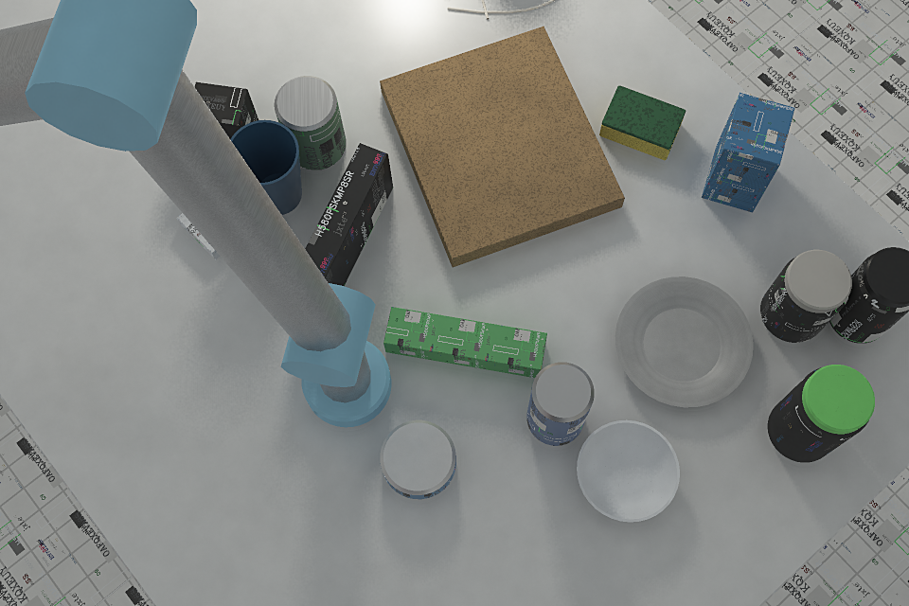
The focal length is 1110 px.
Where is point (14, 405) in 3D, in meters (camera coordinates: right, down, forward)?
(-0.514, 0.120, 1.299)

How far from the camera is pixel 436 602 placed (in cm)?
121.7

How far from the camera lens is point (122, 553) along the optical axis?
1.24 meters

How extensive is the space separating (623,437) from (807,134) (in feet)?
3.88

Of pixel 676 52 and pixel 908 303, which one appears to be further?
pixel 676 52

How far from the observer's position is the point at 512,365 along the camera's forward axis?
1.27 meters

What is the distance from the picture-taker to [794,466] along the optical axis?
1261mm

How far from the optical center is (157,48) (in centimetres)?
64.1

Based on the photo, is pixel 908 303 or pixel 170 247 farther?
pixel 170 247

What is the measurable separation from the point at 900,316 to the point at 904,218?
1.02 meters

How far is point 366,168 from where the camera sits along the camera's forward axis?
4.244 ft

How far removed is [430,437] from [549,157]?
379mm

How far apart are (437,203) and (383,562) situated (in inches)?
16.87

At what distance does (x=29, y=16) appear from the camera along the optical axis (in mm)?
1479

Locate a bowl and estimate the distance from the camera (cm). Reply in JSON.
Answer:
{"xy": [628, 471], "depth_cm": 125.8}

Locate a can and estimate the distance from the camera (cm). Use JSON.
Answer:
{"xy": [418, 459], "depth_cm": 123.5}

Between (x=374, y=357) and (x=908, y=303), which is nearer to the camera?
(x=908, y=303)

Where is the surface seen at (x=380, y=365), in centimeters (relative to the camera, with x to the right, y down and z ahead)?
(-8.5, 7.2, 127.2)

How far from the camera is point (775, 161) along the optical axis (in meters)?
1.25
